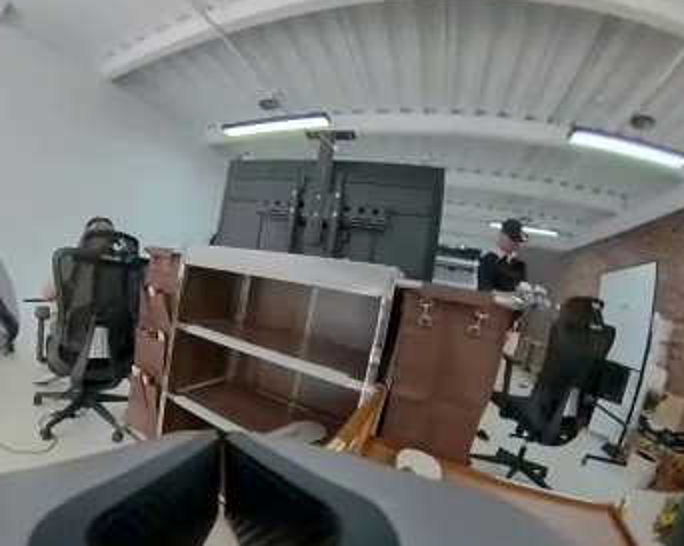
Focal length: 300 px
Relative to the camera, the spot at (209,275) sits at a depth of 116 centimetres.
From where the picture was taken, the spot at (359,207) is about 149 centimetres away.
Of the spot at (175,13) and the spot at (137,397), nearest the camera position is the spot at (137,397).
